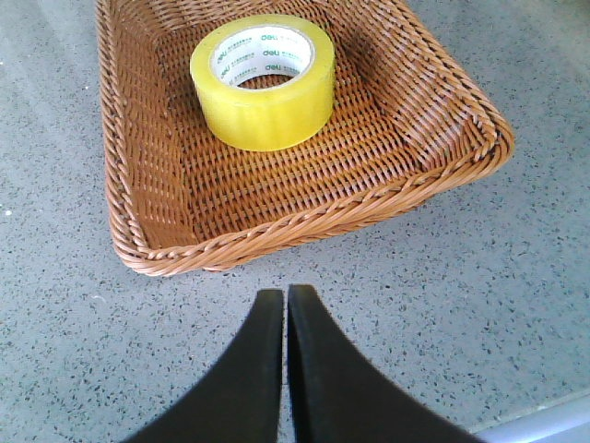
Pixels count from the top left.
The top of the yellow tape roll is 60 millimetres above the counter.
